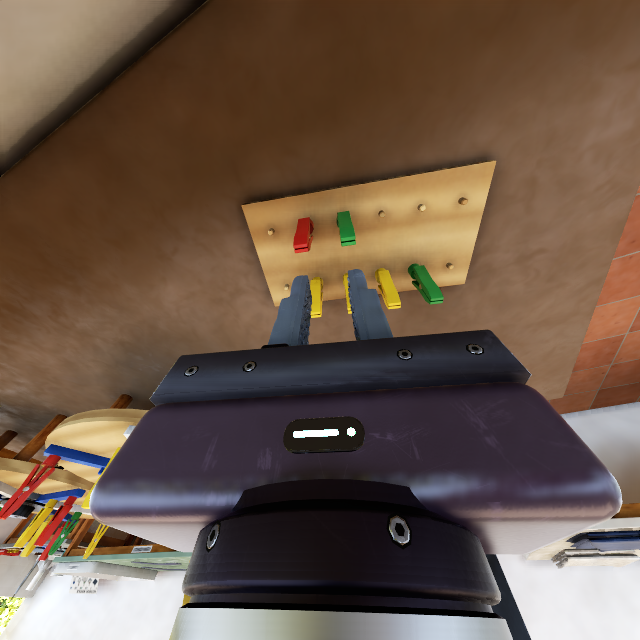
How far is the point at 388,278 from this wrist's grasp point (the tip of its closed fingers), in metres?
0.114

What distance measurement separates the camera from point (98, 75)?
194mm

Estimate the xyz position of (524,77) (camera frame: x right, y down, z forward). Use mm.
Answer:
(166, -197, 182)

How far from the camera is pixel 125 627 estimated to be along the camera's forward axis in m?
1.926

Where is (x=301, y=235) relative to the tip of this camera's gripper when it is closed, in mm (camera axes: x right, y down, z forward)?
(-23, -48, 33)

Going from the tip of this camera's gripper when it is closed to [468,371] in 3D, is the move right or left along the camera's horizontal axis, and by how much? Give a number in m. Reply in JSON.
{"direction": "right", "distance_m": 0.035}

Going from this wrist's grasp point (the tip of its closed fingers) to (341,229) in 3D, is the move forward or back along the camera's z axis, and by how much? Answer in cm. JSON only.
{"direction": "forward", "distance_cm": 2.9}

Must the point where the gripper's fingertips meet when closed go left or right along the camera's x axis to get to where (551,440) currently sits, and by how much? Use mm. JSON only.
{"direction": "right", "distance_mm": 41}

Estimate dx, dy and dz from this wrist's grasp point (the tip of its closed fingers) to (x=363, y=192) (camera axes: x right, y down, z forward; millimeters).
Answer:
(37, -103, 64)

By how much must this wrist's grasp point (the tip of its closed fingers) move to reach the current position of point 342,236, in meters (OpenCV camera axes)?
(0.012, -0.043, 0.023)

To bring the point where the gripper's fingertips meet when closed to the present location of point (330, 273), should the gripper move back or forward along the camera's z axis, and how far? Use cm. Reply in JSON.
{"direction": "forward", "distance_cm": 11.9}

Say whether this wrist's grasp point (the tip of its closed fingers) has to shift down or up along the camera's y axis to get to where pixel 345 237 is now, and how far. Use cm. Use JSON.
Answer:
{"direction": "up", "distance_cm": 4.2}

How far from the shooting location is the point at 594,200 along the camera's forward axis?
9.21 inches

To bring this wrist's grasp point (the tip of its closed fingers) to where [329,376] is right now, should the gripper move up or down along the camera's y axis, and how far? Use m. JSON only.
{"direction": "down", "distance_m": 0.042}

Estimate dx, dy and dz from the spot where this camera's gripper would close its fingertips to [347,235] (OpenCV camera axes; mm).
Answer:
(16, -44, 22)

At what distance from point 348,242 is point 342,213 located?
0.054 meters

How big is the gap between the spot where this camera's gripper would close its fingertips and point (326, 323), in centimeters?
18.3

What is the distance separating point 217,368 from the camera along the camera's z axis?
0.076 meters
